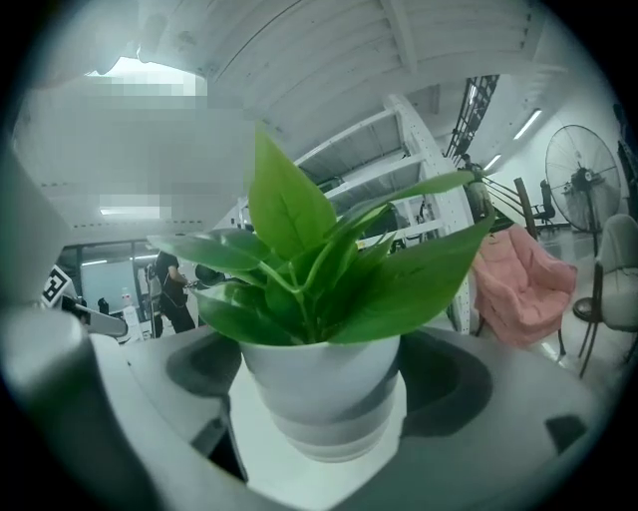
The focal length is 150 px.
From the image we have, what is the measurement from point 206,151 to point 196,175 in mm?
647

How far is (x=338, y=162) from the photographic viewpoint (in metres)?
1.33

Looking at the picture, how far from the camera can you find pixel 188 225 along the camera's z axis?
358.7 centimetres

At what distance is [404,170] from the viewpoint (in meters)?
0.87

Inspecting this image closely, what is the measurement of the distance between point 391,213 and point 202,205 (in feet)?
12.86

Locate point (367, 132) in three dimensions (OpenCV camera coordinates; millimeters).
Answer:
(391, -951, 964)

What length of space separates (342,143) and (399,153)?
0.68m

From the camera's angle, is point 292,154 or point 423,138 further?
point 292,154

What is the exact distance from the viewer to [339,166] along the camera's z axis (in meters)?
1.40

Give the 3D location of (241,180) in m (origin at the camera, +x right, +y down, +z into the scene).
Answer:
(-1.481, -1.419, 2.581)

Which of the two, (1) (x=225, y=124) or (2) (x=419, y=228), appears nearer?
(2) (x=419, y=228)

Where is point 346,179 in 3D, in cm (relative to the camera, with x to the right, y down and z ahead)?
(32.9, -84.6, 160.6)

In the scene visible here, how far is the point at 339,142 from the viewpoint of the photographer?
1042 mm

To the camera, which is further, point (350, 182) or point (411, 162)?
point (350, 182)

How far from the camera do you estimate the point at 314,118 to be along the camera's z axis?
62.96 inches

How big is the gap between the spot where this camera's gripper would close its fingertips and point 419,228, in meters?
0.92

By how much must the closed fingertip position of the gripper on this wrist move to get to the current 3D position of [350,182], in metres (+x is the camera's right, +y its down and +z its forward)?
(0.232, -0.541, 0.860)

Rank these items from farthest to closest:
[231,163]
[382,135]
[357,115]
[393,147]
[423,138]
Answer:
[231,163], [357,115], [393,147], [382,135], [423,138]

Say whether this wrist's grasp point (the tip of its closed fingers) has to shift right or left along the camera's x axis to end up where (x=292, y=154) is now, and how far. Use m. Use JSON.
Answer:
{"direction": "left", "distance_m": 0.402}

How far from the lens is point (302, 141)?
194.6 cm

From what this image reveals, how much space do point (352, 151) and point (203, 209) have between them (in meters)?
3.72

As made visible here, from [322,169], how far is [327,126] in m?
0.99

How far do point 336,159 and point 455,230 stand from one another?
1137 millimetres

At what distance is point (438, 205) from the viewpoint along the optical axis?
3.270ft

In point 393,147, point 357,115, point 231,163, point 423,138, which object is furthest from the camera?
point 231,163

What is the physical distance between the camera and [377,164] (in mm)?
1404
